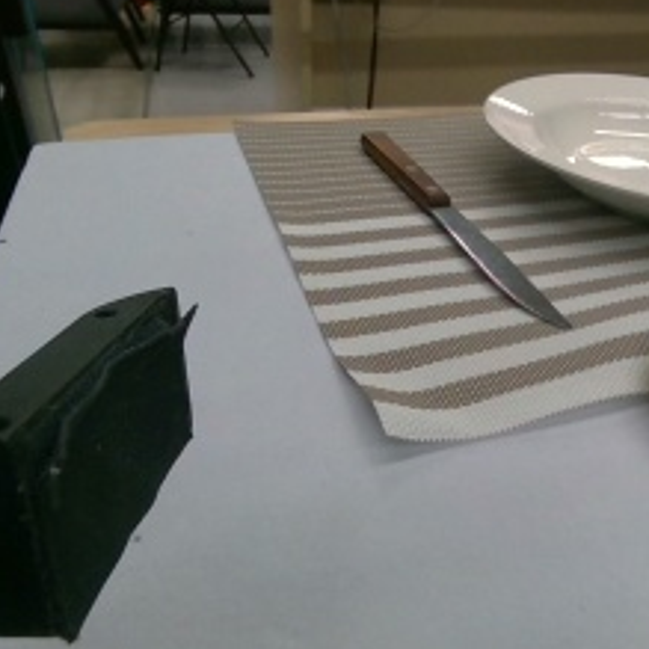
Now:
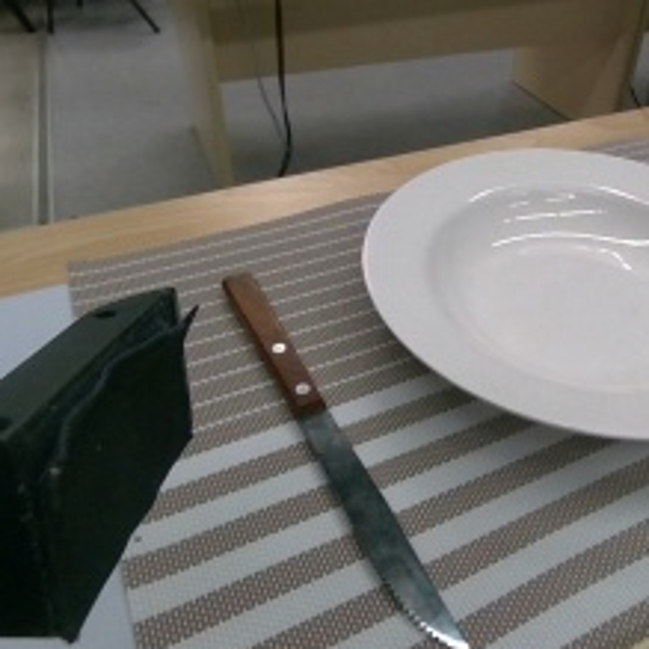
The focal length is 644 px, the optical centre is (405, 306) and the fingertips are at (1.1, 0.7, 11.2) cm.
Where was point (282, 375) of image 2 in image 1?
[414, 181]
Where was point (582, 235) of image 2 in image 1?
out of view
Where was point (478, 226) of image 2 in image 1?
[577, 119]
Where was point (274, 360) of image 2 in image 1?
[406, 174]
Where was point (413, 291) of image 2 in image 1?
[527, 134]
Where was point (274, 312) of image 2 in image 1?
[404, 151]
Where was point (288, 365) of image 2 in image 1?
[419, 177]
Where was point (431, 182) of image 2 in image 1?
[538, 84]
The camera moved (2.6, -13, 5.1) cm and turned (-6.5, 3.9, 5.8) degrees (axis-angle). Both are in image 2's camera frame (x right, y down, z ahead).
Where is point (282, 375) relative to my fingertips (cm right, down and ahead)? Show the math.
In image 1: (414, 181)
Lens distortion: small
Without the rotation = (414, 181) rotated by (6.5, -3.9, -5.8) degrees = (353, 105)
Disparity in y = 105 - 375 = -270 px
Pixels from centre = 105 - 306 = -201 px
Depth = (focal length * move down - pixels from centre * move ahead) / disparity = (644 * (-13) - (-201) * 5.1) / (-270) = (-8372 - (-1025.1)) / (-270) = -7346.9 / (-270) = 27.2 cm
Right of the camera = (x - centre x) * depth / focal length = (282 - 405) * 27.2 / 644 = -5.2 cm
Down from the camera = (y - centre y) * depth / focal length = (375 - 306) * 27.2 / 644 = 2.9 cm
Offset = (right, down, depth) - fingertips = (-5.2, 2.9, 27.2) - (1.1, 0.7, 11.2) = (-6.3, 2.2, 16.0) cm
Would closing now pinch that exact spot? no
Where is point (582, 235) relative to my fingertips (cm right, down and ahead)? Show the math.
In image 1: out of view, so can't triangulate
Depth ~ 35.5 cm
Right of the camera = (x - centre x) * depth / focal length = (582 - 405) * 35.5 / 644 = 9.8 cm
Down from the camera = (y - centre y) * depth / focal length = (235 - 306) * 35.5 / 644 = -3.9 cm
Offset = (right, down, depth) - fingertips = (9.8, -3.9, 35.5) - (1.1, 0.7, 11.2) = (8.7, -4.6, 24.3) cm
Would closing now pinch that exact spot? no
